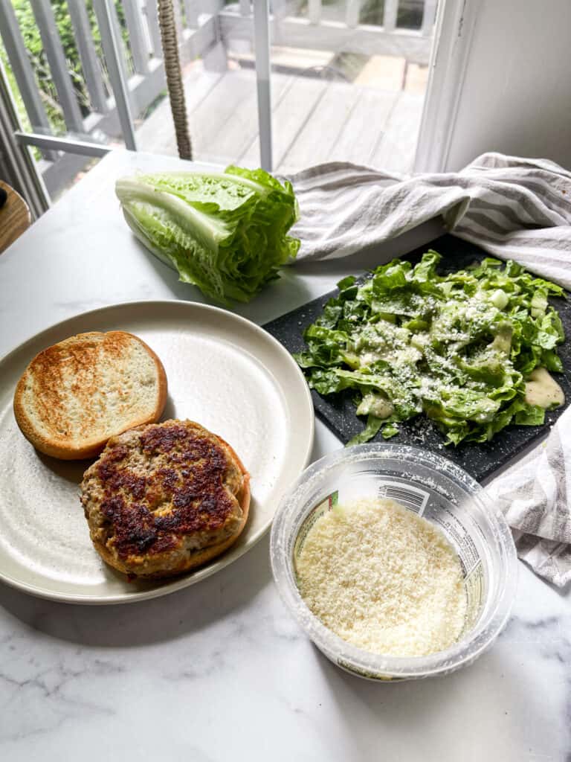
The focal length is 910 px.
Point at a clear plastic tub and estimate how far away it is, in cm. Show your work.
Pixel: (430, 503)
Edge pixels: (302, 475), (505, 620)
Span in the image = √((505 - 302)² + (620 - 475)²) = 249 px
True span ≈ 12.5 cm
Distance = focal length × true span / span in the image = 910 × 12.5 / 249 = 45.7 cm
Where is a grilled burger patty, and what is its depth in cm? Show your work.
Pixel: (164, 498)
Edge pixels: (90, 529), (244, 468)
Span in the image = √((244 - 90)² + (529 - 468)²) = 166 px
True span ≈ 8.5 cm
Distance = focal length × true span / span in the image = 910 × 8.5 / 166 = 46.6 cm
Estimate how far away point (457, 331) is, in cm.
57.3
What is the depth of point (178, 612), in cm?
47.2
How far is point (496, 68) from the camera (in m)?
0.711
